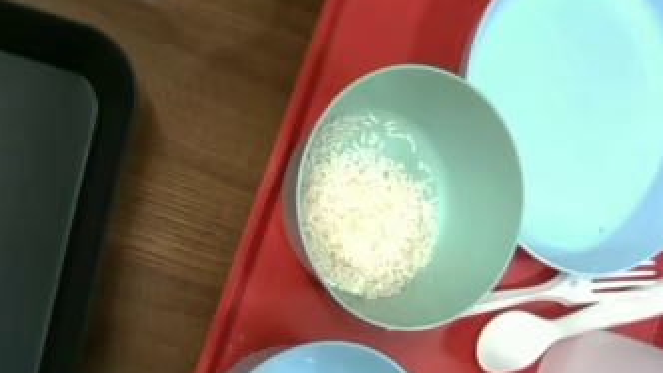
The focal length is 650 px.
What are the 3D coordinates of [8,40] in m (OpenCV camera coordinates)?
(-0.133, -0.061, 0.256)

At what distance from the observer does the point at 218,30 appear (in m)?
0.313

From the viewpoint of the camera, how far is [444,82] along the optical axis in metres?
0.315

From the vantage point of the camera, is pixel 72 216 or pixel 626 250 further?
pixel 626 250

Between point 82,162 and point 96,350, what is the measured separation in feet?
0.284

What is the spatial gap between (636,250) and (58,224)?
0.327 m

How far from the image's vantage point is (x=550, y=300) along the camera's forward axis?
1.296ft

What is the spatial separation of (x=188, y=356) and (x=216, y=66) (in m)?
0.140

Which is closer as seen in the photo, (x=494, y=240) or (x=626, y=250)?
(x=494, y=240)

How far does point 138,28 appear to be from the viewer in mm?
296

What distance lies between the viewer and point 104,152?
0.875 ft

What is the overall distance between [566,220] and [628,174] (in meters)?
0.054

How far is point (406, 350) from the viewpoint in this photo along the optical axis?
1.166 ft

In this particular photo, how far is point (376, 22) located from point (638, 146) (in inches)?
7.47

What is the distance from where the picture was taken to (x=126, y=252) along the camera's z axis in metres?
0.289

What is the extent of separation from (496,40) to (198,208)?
7.53 inches

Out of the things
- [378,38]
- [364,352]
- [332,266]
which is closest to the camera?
[364,352]

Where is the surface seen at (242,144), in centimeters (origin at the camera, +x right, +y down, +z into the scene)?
(-4.4, -2.0, 31.8)

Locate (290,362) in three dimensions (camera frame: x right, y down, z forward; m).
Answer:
(-0.021, 0.087, 0.318)

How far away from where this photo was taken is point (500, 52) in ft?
1.261

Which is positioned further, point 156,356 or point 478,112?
point 478,112

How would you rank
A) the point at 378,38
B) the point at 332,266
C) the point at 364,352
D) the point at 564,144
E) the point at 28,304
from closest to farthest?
the point at 28,304, the point at 364,352, the point at 332,266, the point at 378,38, the point at 564,144

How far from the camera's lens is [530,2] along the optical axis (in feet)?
1.290
